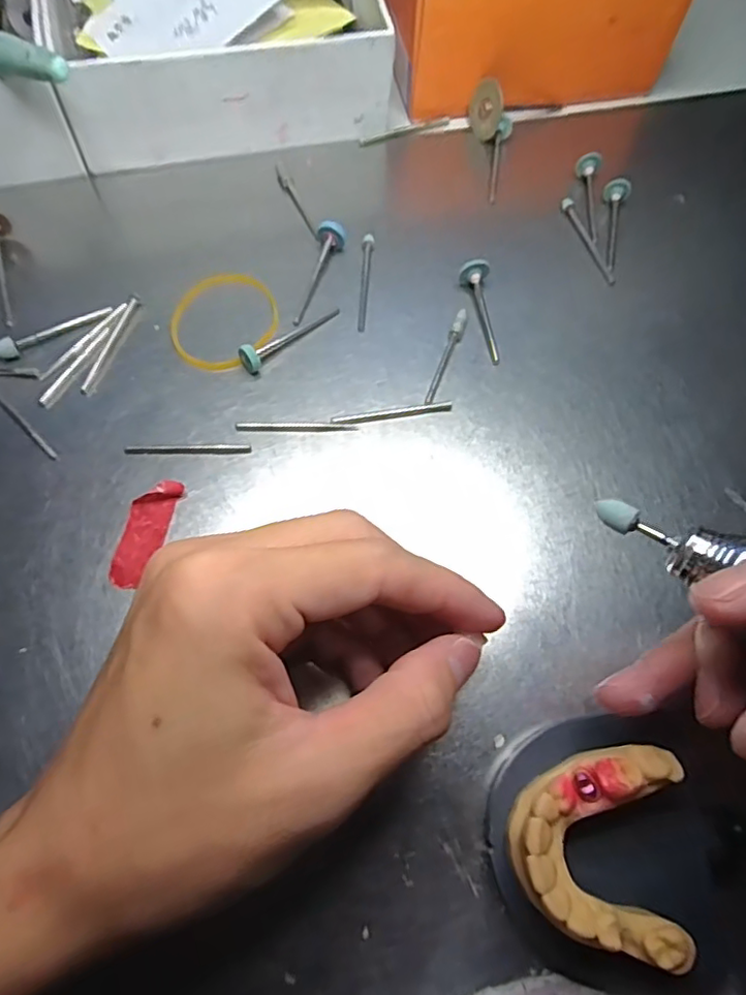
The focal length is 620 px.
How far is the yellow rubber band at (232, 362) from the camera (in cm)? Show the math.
Edge pixels: (169, 323), (279, 323)
Actual size ≈ 4.1 cm
Size in pixels = 279 - 169 = 110 px
Depth = focal length × actual size / size in pixels = 620 × 4.1 / 110 = 23.1 cm
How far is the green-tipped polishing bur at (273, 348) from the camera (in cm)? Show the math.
Edge pixels: (238, 352), (339, 313)
Actual size ≈ 4.0 cm
Size in pixels = √((339 - 238)² + (352 - 313)²) = 108 px
Depth = focal length × actual size / size in pixels = 620 × 4.0 / 108 = 23.0 cm
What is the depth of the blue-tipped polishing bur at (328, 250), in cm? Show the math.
Edge pixels: (327, 220), (301, 323)
Actual size ≈ 4.1 cm
Size in pixels = √((327 - 301)² + (323 - 220)²) = 106 px
Depth = focal length × actual size / size in pixels = 620 × 4.1 / 106 = 24.0 cm
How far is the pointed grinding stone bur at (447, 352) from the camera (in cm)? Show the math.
Edge pixels: (465, 309), (425, 405)
Actual size ≈ 3.9 cm
Size in pixels = √((465 - 425)² + (405 - 309)²) = 104 px
Depth = focal length × actual size / size in pixels = 620 × 3.9 / 104 = 23.2 cm
